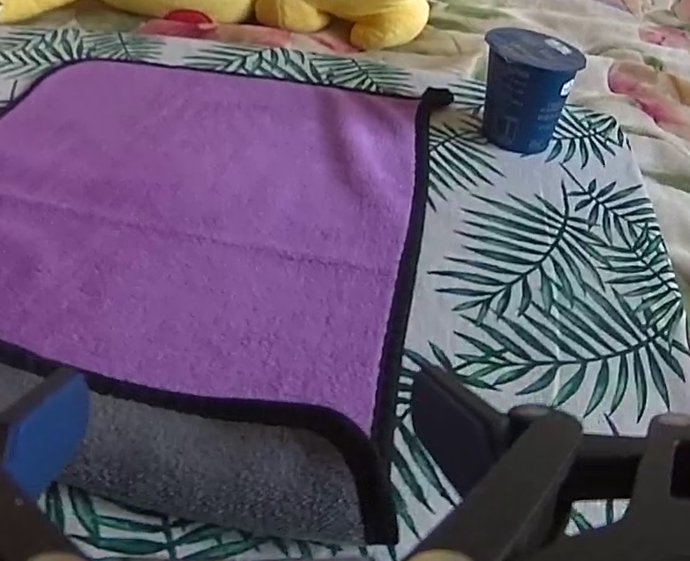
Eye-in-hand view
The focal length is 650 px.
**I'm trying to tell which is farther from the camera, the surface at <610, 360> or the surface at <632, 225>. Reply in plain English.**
The more distant is the surface at <632, 225>.

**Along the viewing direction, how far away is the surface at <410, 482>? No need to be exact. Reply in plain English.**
0.23 m or so.

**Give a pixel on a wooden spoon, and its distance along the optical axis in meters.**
I don't see the wooden spoon anywhere in the frame.

